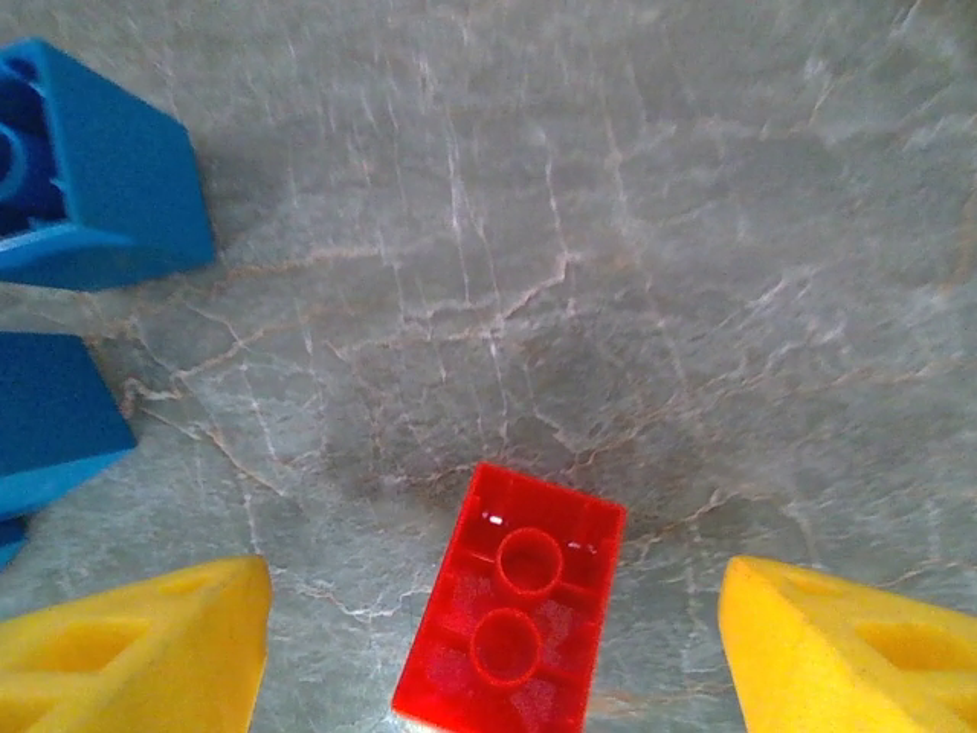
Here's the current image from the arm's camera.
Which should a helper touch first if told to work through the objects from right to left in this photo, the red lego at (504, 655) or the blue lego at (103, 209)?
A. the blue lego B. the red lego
B.

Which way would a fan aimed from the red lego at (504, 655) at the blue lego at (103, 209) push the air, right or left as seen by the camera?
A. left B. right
A.

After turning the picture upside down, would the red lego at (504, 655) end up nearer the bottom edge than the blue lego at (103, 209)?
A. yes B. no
B.

